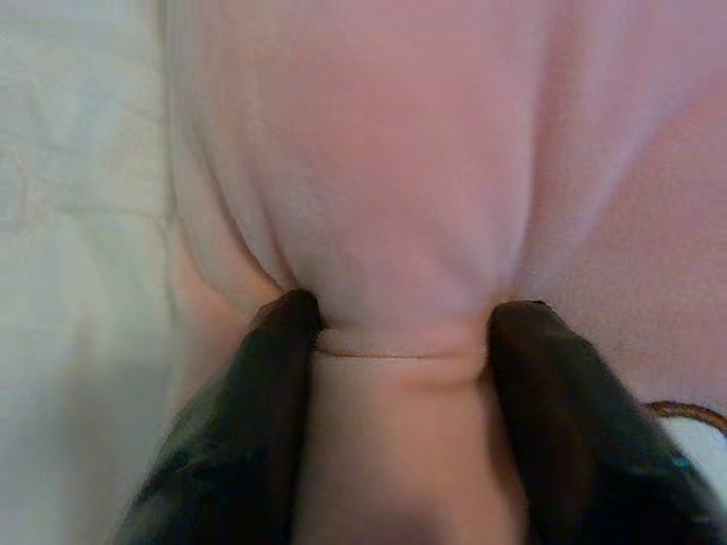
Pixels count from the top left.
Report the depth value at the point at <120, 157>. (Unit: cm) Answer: Approximately 11.5 cm
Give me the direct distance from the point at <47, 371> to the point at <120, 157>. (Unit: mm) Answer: Approximately 54 mm
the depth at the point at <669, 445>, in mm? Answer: Approximately 60 mm
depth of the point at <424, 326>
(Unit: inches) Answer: Approximately 3.2 in
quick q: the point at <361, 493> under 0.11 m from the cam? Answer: Yes
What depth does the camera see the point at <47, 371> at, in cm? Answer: Approximately 10.7 cm
